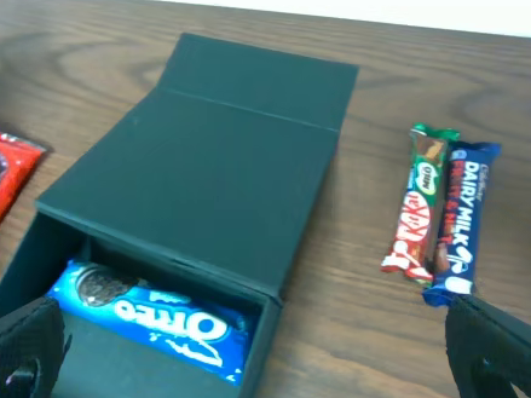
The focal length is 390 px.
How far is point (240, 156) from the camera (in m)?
0.351
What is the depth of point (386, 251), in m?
0.330
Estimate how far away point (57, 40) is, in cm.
47.2
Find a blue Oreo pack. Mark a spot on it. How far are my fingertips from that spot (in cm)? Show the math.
Where the fingertips would meet: pixel (248, 327), depth ≈ 9.5 cm
Blue Oreo pack: pixel (151, 316), depth ≈ 29.9 cm
Ahead = object depth - fingertip depth = 29.9 - 9.5 = 20.4 cm
Right of the fingertips ≈ -7.4 cm
Down from the fingertips ≈ 6.7 cm
Total distance = sqrt(ahead^2 + right^2 + down^2) = sqrt(20.4^2 + (-7.4)^2 + 6.7^2) = 22.7 cm
